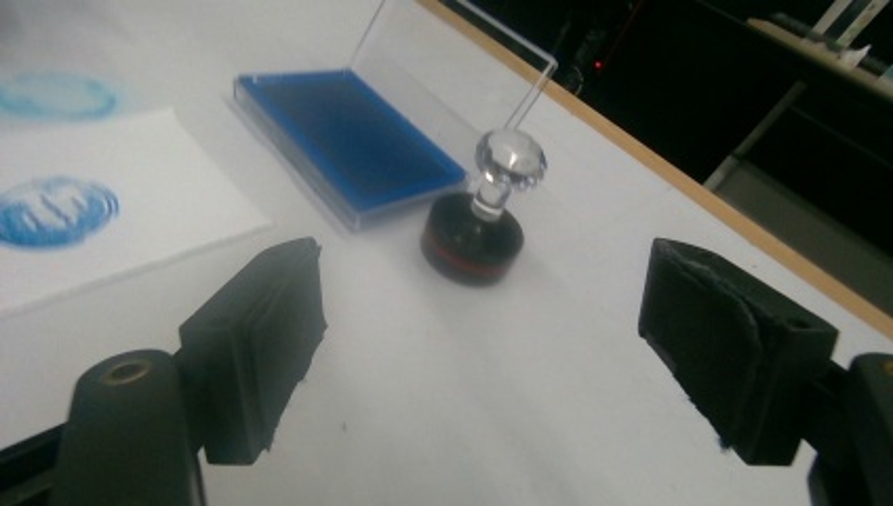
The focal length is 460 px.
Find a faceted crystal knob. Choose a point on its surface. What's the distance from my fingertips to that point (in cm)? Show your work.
Where the fingertips would meet: pixel (481, 279), depth ≈ 11.2 cm
Faceted crystal knob: pixel (510, 157), depth ≈ 20.7 cm
Ahead = object depth - fingertip depth = 20.7 - 11.2 = 9.5 cm
Right of the fingertips ≈ 2.1 cm
Down from the fingertips ≈ -5.0 cm
Straight-line distance = √(ahead² + right² + down²) = √(9.5² + 2.1² + (-5.0)²) = 10.9 cm
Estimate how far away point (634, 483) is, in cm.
18.9
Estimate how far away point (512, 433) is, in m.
0.188
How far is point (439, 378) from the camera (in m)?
0.195
